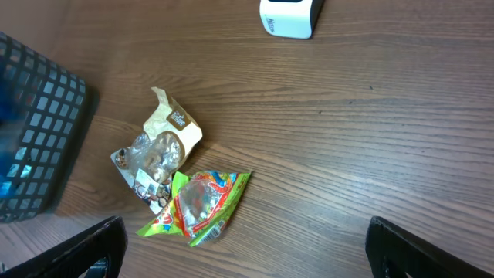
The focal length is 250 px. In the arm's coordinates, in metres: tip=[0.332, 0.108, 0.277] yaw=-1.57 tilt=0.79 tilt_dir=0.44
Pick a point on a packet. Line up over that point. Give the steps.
Packet: pixel (194, 215)
Where the gripper would land: (327, 214)
Offset right in the image: about -0.188 m
Offset up in the image: about -0.004 m
Image right, in the arm's axes = (cos(yaw), sin(yaw)) = (cos(-1.57), sin(-1.57)) = (0.001, -1.000)
Image up, in the arm's axes = (-sin(yaw), cos(yaw)) = (1.000, 0.001)
Move = offset right * image right + offset up * image up = -0.188 * (0.001, -1.000) + (-0.004) * (1.000, 0.001) = (-0.004, 0.188) m
Goal = tip + move = (0.332, 0.108) + (-0.004, 0.188) = (0.328, 0.296) m
Distance to move = sqrt((-0.004)^2 + 0.188^2) = 0.188 m
Lined up to begin with (within 0.02 m)? 0.188 >= 0.02, so no
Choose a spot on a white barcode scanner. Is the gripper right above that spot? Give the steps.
White barcode scanner: pixel (289, 15)
Where the gripper would land: (327, 214)
Offset right in the image: about -0.028 m
Offset up in the image: about 0.301 m
Image right, in the arm's axes = (cos(yaw), sin(yaw)) = (cos(-1.57), sin(-1.57)) = (0.001, -1.000)
Image up, in the arm's axes = (-sin(yaw), cos(yaw)) = (1.000, 0.001)
Move = offset right * image right + offset up * image up = -0.028 * (0.001, -1.000) + 0.301 * (1.000, 0.001) = (0.301, 0.028) m
Goal = tip + move = (0.332, 0.108) + (0.301, 0.028) = (0.633, 0.136) m
Distance to move = sqrt(0.301^2 + 0.028^2) = 0.302 m
Lined up (within 0.02 m)? 0.302 >= 0.02, so no
